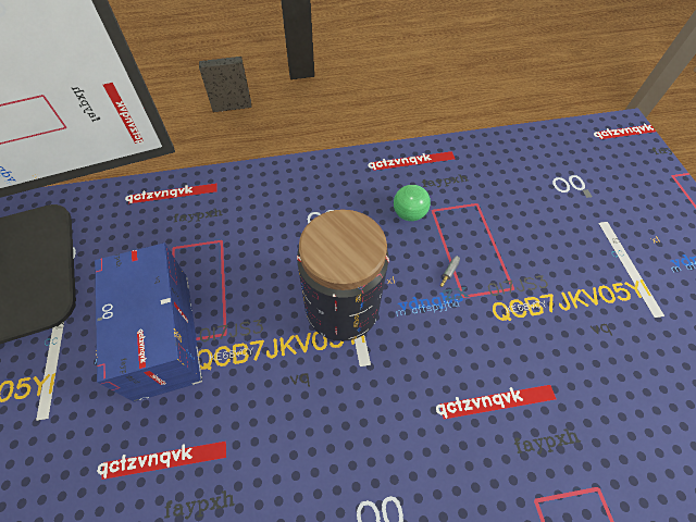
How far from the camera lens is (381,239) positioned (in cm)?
35.3

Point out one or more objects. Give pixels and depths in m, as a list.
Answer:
- box (145, 324): 0.369 m
- jar (343, 273): 0.337 m
- ball (411, 202): 0.488 m

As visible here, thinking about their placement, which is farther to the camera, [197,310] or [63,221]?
[63,221]

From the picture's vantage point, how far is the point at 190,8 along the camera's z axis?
7.277ft

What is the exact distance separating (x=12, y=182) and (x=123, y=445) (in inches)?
10.26

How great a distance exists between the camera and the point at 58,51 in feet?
0.996

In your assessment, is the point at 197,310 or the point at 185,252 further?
the point at 185,252

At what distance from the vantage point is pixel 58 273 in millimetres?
466

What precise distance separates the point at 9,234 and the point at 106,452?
11.62 inches

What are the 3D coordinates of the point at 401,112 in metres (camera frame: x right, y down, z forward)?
(0.227, -0.630, 1.828)

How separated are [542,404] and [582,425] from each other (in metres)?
0.038

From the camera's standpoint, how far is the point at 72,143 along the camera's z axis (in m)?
0.366

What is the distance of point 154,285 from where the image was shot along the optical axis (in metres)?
0.388

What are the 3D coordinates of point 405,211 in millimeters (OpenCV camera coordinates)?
(65, -57, 494)

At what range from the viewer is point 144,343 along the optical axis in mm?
360

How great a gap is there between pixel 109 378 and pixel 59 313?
15.1 cm

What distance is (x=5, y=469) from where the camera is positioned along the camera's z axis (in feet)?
1.230
